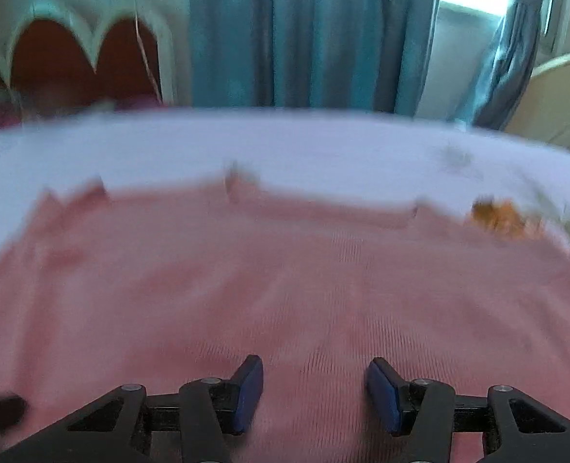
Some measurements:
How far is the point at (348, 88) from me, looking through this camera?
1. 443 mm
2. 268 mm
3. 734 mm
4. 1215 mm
4.
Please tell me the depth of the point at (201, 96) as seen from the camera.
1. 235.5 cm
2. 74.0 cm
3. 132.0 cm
3.
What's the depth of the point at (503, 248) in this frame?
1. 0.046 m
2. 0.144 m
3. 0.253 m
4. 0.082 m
3.
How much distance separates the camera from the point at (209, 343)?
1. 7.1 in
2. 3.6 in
1.
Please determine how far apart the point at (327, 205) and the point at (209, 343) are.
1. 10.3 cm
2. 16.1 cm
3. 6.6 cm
2.
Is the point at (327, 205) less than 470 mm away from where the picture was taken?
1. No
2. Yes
2.
